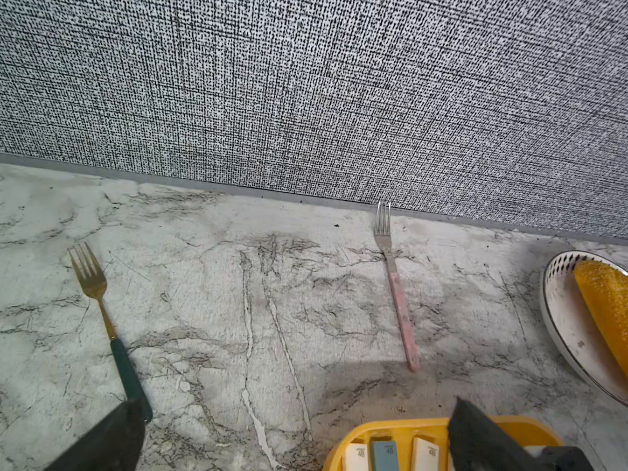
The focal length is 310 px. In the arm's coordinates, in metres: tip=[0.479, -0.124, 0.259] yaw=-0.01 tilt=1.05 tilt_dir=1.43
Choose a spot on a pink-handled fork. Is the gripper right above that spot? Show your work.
Pink-handled fork: pixel (401, 310)
Where the gripper would land: (236, 439)
Gap right in the picture ≈ 0.193 m
Gap up in the picture ≈ 0.128 m
Picture right, in the arm's axes = (cos(yaw), sin(yaw)) = (cos(-0.01), sin(-0.01)) = (1.000, -0.010)
Picture up, in the arm's axes = (-sin(yaw), cos(yaw)) = (0.010, 1.000)
Move = gap right × picture right + gap up × picture up = 0.193 × (1.000, -0.010) + 0.128 × (0.010, 1.000) = (0.194, 0.126) m
New position = tip + move = (0.479, -0.124) + (0.194, 0.126) = (0.673, 0.002) m
Distance to move = √(0.194² + 0.126²) = 0.231 m
Lined up (within 0.02 m)? 0.231 ≥ 0.02, so no
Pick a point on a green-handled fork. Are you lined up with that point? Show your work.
Green-handled fork: pixel (122, 364)
Where the gripper would land: (236, 439)
Gap right in the picture ≈ -0.115 m
Gap up in the picture ≈ 0.058 m
Picture right, in the arm's axes = (cos(yaw), sin(yaw)) = (cos(-0.01), sin(-0.01)) = (1.000, -0.010)
Picture up, in the arm's axes = (-sin(yaw), cos(yaw)) = (0.010, 1.000)
Move = gap right × picture right + gap up × picture up = -0.115 × (1.000, -0.010) + 0.058 × (0.010, 1.000) = (-0.114, 0.059) m
New position = tip + move = (0.479, -0.124) + (-0.114, 0.059) = (0.365, -0.065) m
Distance to move = √((-0.114)² + 0.059²) = 0.128 m
Lined up (within 0.02 m)? 0.128 ≥ 0.02, so no
